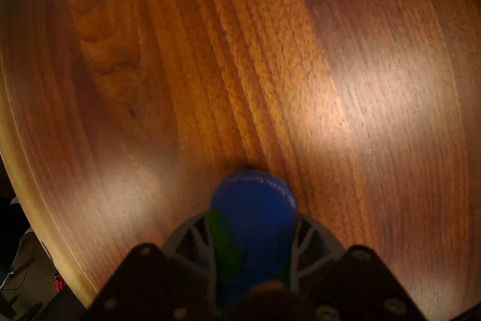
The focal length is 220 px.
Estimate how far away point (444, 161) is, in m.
0.113
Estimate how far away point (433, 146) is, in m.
0.111
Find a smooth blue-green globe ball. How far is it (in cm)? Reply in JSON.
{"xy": [253, 209], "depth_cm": 9.3}
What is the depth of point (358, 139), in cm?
11.5
